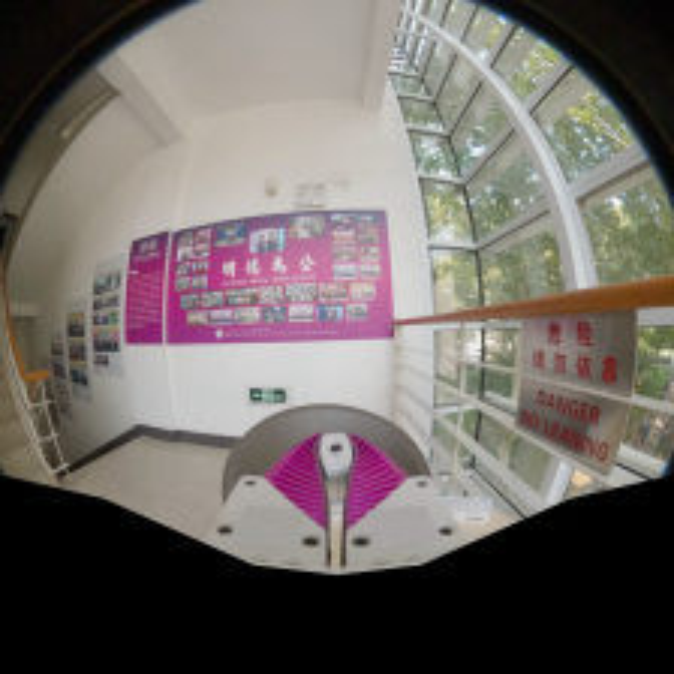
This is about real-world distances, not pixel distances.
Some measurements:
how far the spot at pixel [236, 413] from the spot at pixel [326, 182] Around 2.40m.
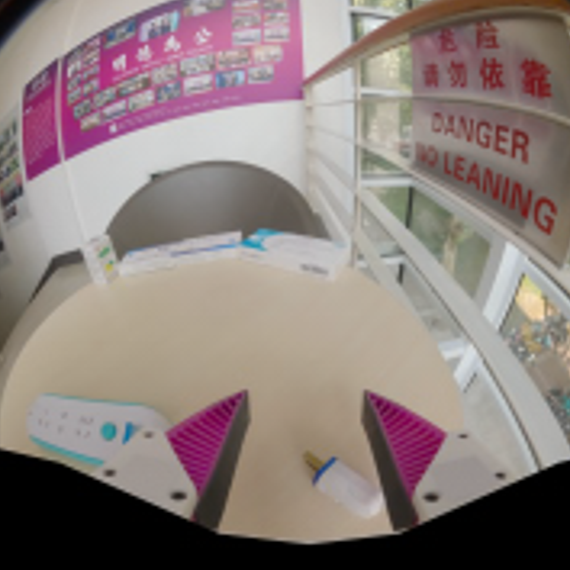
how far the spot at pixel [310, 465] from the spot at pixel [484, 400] Around 1.99m.
